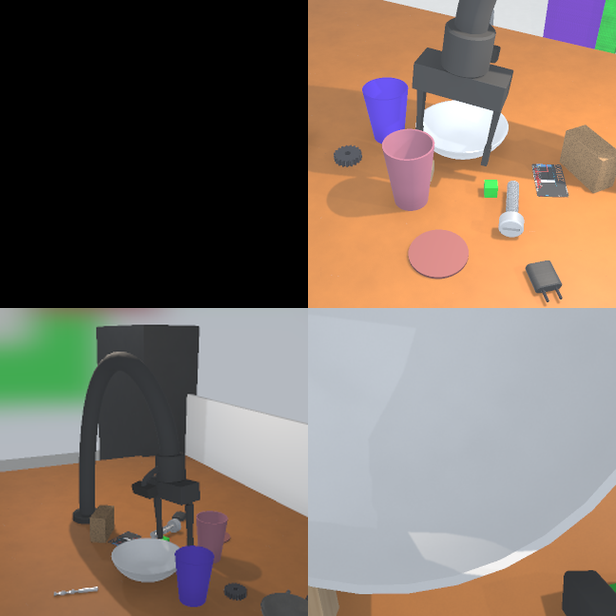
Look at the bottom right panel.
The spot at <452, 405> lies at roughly 18.5 centimeters from the camera.
